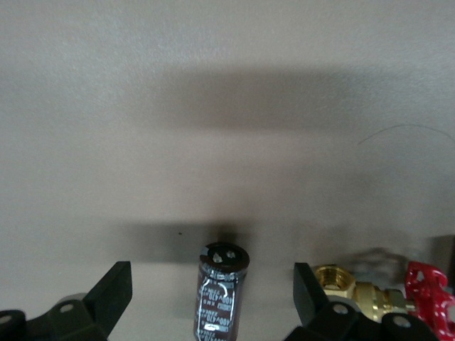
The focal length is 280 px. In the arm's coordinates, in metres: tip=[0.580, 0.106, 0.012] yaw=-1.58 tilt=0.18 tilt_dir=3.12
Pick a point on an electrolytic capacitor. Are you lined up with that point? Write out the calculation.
Electrolytic capacitor: pixel (222, 291)
Spot straight below the gripper: (212, 277)
Gap right in the image ≈ 0.006 m
Gap up in the image ≈ -0.004 m
Image right, in the arm's axes = (cos(yaw), sin(yaw)) = (cos(-1.58), sin(-1.58)) = (-0.009, -1.000)
Image up, in the arm's axes = (-sin(yaw), cos(yaw)) = (1.000, -0.009)
Move = gap right × image right + gap up × image up = 0.006 × (-0.009, -1.000) + (-0.004) × (1.000, -0.009) = (-0.004, -0.006) m
New position = tip + move = (0.580, 0.106) + (-0.004, -0.006) = (0.576, 0.100) m
Length of the move = √((-0.004)² + (-0.006)²) = 0.007 m
Lined up (within 0.02 m)? 0.007 < 0.02, so yes
